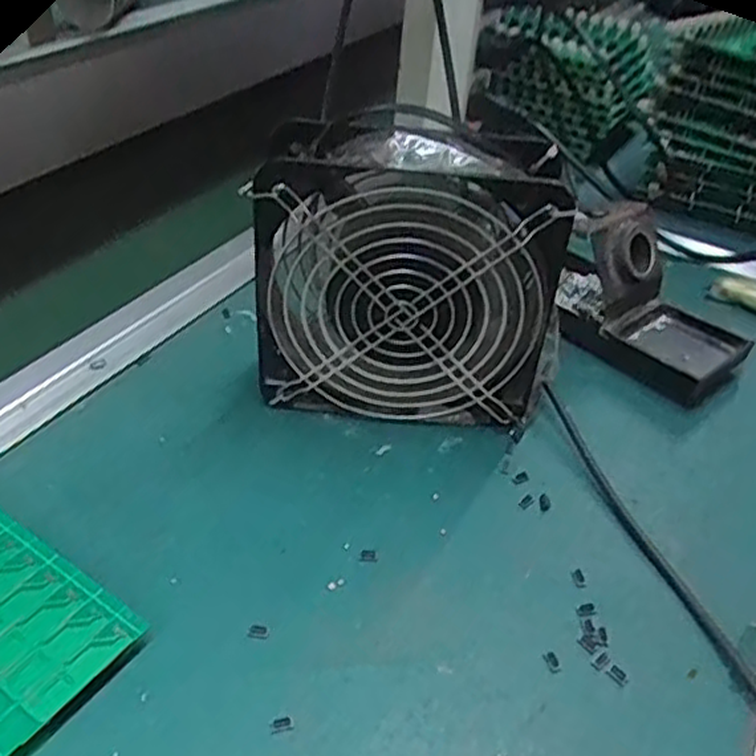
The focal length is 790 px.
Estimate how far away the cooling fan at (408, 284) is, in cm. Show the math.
Edges: (240, 193), (571, 193)
Actual span ≈ 17.5 cm
Span in pixels = 571 - 240 = 331 px
Depth = focal length × actual span / span in pixels = 790 × 17.5 / 331 = 41.8 cm
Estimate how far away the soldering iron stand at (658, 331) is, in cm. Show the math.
Edges: (590, 234), (717, 391)
Actual span ≈ 12.7 cm
Span in pixels = √((717 - 590)² + (391 - 234)²) = 202 px
Depth = focal length × actual span / span in pixels = 790 × 12.7 / 202 = 49.7 cm
